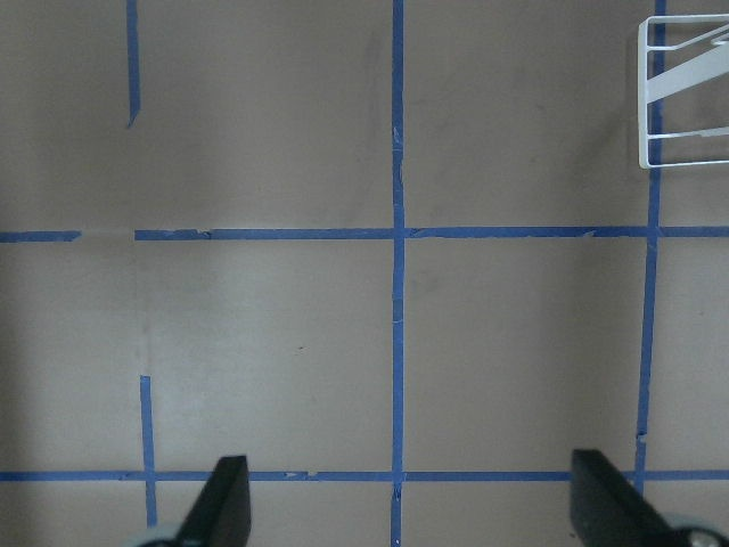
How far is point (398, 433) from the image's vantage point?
0.52 m

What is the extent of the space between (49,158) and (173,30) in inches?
6.63

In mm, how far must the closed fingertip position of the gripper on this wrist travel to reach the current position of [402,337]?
352

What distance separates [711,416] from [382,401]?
322 millimetres

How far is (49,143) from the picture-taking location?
1.629ft

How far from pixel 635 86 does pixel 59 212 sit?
55.0cm

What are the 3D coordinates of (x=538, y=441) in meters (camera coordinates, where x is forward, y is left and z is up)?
(0.520, -0.168, -0.165)

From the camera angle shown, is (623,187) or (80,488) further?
(80,488)

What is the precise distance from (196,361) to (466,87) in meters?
0.36

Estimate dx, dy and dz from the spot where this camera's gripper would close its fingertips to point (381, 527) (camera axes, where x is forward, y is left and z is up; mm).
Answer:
(371, -2, -196)

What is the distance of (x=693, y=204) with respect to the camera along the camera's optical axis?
494 millimetres

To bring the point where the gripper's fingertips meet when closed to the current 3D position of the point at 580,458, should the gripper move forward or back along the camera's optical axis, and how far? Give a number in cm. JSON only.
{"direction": "back", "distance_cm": 1.9}

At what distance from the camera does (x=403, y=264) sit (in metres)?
0.50

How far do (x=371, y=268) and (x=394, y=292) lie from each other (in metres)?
0.03

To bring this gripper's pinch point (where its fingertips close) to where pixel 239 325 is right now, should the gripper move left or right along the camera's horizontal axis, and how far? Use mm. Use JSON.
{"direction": "left", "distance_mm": 135}

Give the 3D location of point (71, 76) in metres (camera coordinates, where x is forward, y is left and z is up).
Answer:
(0.490, 0.275, 0.183)

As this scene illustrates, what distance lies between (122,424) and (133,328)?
9.8cm

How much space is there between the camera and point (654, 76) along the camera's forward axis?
18.98 inches

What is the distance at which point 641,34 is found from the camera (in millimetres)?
473

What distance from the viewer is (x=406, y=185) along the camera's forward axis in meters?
0.50

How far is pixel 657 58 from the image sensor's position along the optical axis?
481 millimetres

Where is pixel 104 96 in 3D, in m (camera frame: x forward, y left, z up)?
(0.492, 0.244, 0.165)

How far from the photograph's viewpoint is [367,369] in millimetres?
515
